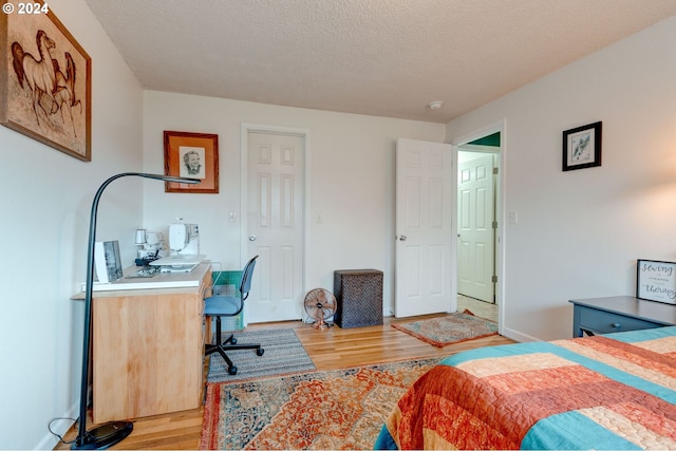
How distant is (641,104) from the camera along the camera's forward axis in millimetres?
2023

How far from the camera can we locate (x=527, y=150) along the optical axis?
2.81 metres

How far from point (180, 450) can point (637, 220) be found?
295cm

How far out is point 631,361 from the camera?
102 cm

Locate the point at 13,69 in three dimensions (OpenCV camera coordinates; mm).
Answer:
(-1223, -589, 1188)

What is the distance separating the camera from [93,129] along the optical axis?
1.92 meters

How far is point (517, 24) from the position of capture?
6.47 feet

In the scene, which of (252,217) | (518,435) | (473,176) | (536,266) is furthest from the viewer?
(473,176)

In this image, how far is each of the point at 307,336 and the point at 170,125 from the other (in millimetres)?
2449

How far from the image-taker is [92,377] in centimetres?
185

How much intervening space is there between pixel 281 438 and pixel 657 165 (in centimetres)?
270

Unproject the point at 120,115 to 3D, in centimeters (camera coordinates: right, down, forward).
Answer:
(-165, -83, 240)

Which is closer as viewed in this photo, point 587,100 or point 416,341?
point 587,100

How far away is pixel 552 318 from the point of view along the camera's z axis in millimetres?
2572

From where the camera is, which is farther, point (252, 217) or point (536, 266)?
point (252, 217)

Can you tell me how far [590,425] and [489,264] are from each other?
3949 millimetres

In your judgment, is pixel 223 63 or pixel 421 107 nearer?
pixel 223 63

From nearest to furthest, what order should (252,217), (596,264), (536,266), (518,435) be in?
(518,435)
(596,264)
(536,266)
(252,217)

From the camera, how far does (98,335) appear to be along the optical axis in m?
1.68

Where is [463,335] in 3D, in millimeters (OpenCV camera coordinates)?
(1210, 1062, 3049)

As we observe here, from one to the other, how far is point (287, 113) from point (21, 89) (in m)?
2.39

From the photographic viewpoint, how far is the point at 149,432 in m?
1.63

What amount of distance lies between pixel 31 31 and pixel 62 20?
0.40 metres
